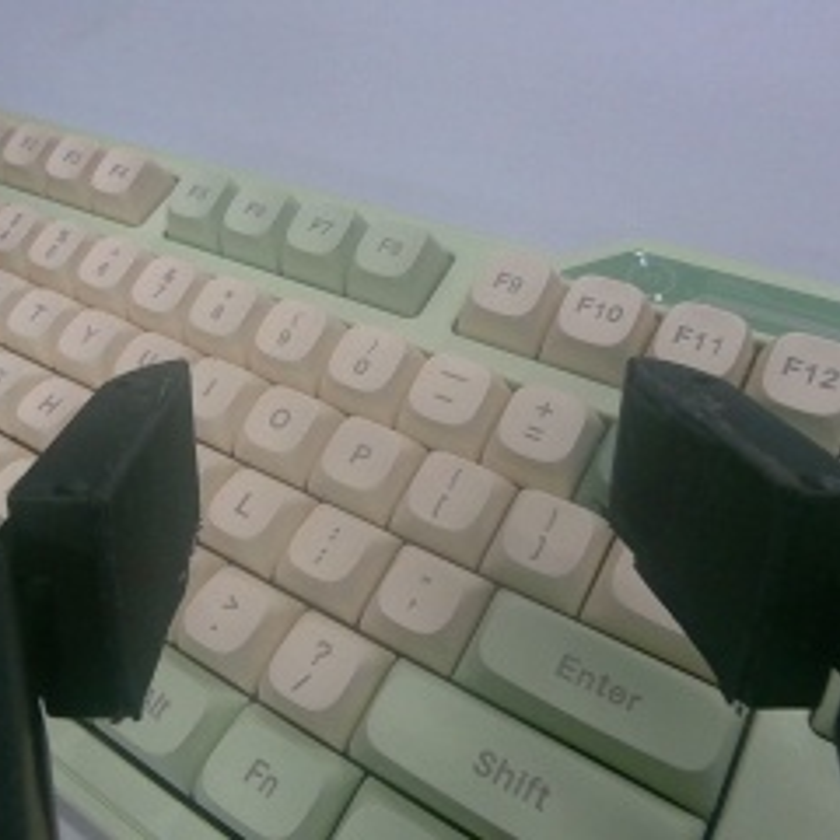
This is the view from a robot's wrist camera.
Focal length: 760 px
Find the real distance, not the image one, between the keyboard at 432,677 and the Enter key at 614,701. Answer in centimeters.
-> 2.8 cm
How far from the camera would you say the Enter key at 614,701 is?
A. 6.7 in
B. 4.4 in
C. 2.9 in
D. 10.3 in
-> B.
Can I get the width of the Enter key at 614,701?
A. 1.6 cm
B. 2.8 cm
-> A.
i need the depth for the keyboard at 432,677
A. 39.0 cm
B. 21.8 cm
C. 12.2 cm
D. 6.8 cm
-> C.
